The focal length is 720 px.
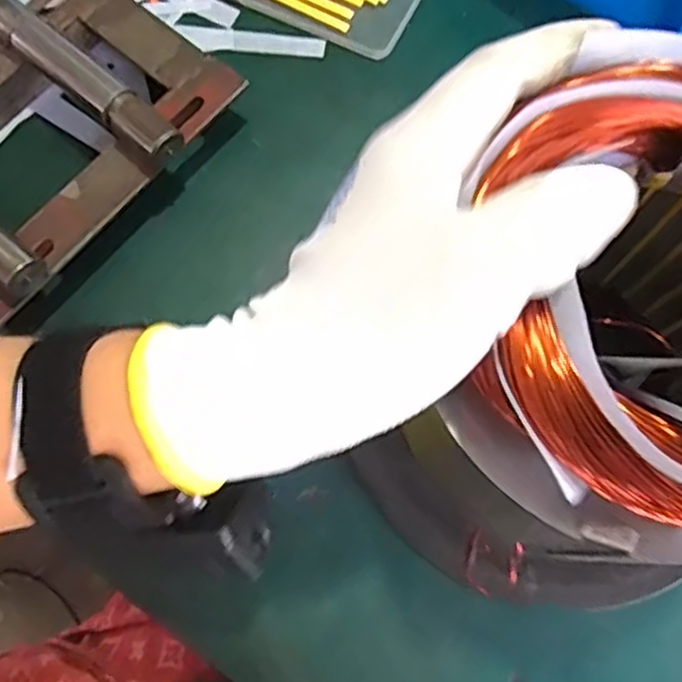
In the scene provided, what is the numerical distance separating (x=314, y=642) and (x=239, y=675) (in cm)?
3.8

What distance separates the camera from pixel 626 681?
326 millimetres

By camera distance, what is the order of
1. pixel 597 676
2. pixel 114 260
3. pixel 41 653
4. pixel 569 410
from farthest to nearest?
pixel 41 653 > pixel 114 260 > pixel 597 676 > pixel 569 410

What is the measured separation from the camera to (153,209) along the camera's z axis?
1.261 feet

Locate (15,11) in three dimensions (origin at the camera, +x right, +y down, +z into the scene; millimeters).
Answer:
(-168, -170, 353)

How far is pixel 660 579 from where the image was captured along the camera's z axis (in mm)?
327

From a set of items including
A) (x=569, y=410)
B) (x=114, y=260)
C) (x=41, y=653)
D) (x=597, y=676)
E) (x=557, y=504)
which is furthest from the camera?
(x=41, y=653)

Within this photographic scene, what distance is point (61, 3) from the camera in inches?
15.33

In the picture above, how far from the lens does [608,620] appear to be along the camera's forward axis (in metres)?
0.329

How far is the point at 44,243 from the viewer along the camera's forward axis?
34.7cm

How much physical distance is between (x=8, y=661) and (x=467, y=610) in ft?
1.101

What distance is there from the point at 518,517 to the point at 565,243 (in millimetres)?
182

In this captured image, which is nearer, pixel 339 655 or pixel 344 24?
pixel 339 655

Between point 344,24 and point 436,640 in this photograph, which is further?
point 344,24

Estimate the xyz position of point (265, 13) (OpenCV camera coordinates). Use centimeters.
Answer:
(-4.6, -19.8, 41.9)

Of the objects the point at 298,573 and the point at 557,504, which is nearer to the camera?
the point at 557,504

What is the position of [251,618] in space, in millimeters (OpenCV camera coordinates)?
(-41, 126, 339)

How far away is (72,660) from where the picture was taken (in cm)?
48.5

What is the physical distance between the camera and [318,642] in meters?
0.337

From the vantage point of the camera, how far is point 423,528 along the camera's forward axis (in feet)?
1.108

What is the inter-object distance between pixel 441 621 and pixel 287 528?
0.080m

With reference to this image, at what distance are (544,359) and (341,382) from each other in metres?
0.055
